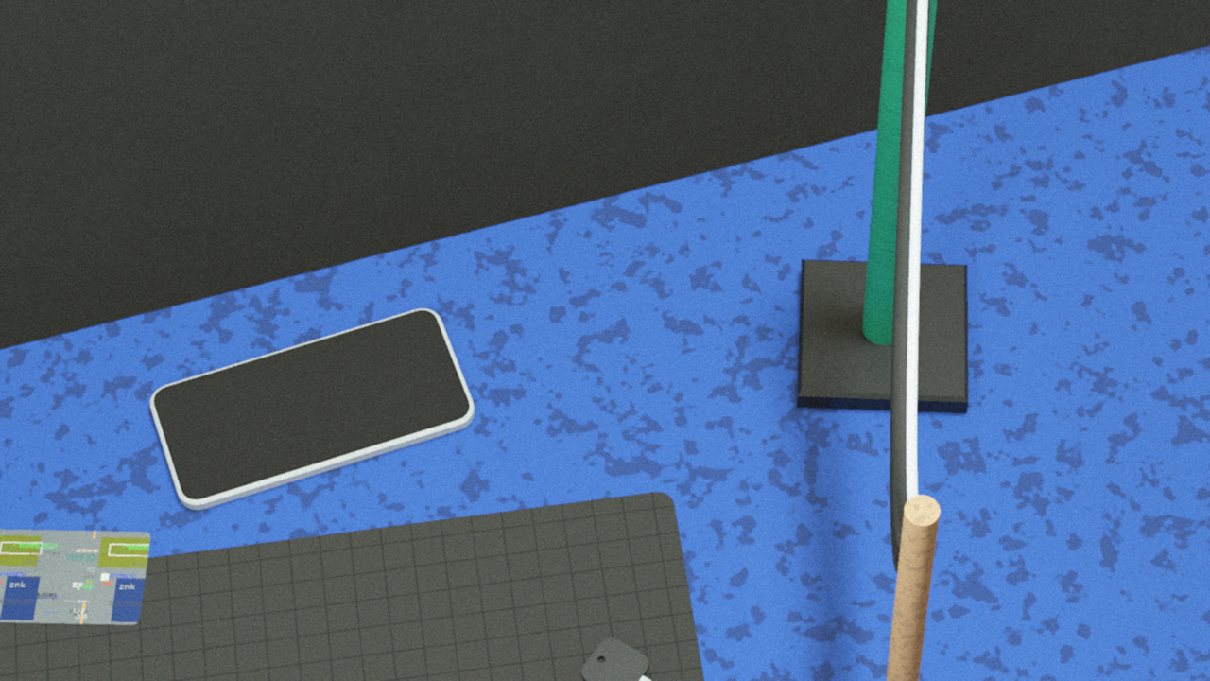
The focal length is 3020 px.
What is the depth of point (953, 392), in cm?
157.1
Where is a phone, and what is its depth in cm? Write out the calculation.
Position in the image: (311, 409)
Opposite edges: (165, 453), (457, 362)
Span in pixels = sqrt((457 - 165)^2 + (453 - 362)^2) = 306 px
True span: about 16.0 cm
Depth = focal length * true span / span in pixels = 3020 * 16.0 / 306 = 157.9 cm
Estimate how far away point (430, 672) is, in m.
1.50
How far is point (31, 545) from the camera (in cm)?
155.1
